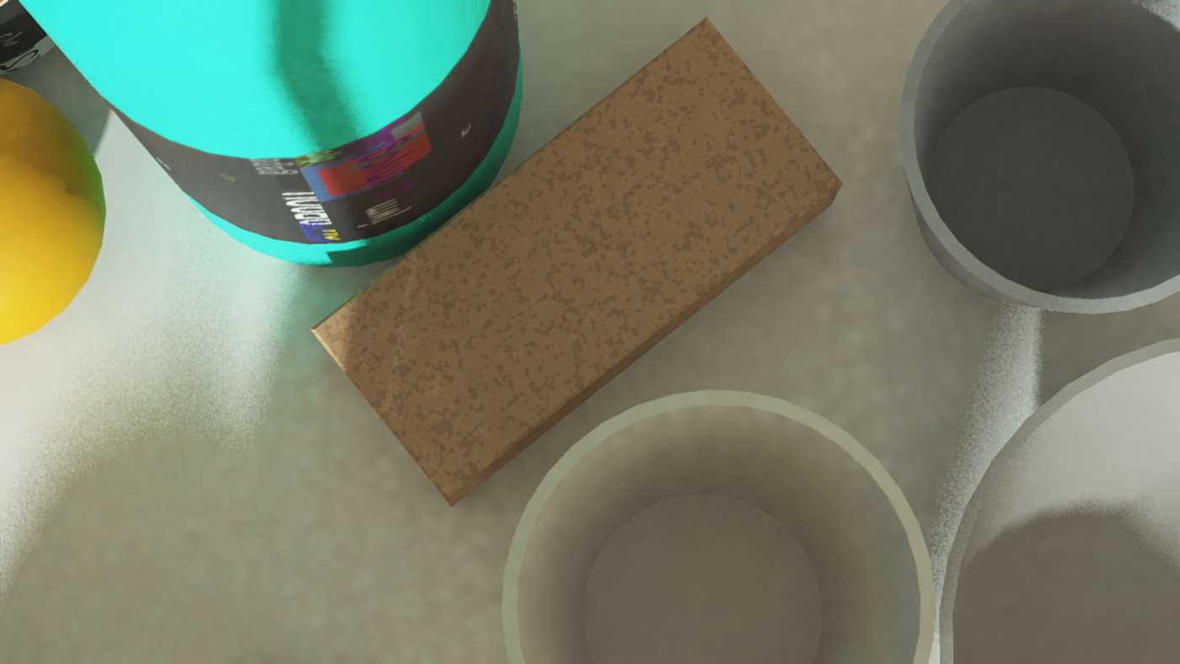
1. Work out how far the box seen at (578, 261) is from the camera's viewpoint. A rough figure will do.
27in.
2. What's the camera depth reading for the cup seen at (1049, 150)? A rough figure will do.
28in.
3. Quick one: depth of the spot at pixel (272, 238)? A rough figure will do.
27in.
4. How far is the spot at pixel (688, 495) to the cup seen at (1049, 150)? A rough figure will do.
5in.
5. For this image, is the spot at pixel (536, 646) less than 20in away from the camera?
No.
6. From where this photo was taken, how far away is the spot at pixel (762, 606)? A rough figure will do.
28in.
